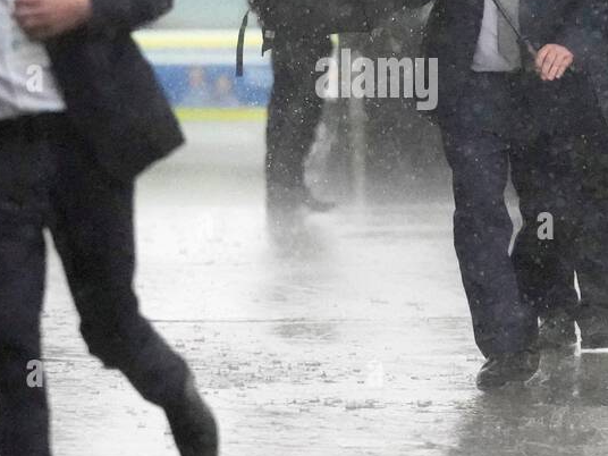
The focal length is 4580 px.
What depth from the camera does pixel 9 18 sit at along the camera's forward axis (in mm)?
9012

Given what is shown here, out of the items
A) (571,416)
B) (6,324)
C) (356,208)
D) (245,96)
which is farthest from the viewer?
(245,96)

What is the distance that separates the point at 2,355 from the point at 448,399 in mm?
4902

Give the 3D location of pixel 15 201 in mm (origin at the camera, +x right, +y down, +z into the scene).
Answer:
(-566, -52, 8988)

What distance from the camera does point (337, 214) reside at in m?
25.0

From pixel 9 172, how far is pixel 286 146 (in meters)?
16.9

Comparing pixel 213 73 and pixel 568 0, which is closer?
pixel 568 0

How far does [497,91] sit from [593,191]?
128 centimetres

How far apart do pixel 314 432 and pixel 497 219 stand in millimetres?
1779

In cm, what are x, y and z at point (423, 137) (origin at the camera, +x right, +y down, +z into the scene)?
(72, -54, 2767)

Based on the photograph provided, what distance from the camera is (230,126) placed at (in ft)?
126

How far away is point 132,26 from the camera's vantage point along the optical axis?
9031 mm

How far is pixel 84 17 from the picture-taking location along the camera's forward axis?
8775mm

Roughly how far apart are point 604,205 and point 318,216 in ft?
30.5

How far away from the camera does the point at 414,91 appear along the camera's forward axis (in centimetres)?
2729

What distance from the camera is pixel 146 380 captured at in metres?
9.33

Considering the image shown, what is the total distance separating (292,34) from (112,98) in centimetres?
559

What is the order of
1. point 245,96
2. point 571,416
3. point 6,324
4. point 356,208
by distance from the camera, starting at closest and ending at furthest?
point 6,324
point 571,416
point 356,208
point 245,96

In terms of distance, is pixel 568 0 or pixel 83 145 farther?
pixel 568 0

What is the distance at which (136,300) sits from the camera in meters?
9.21

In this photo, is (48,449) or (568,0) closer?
(48,449)

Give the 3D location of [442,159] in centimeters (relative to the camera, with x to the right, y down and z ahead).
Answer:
(84, -41, 2758)

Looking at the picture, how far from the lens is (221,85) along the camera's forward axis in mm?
37999
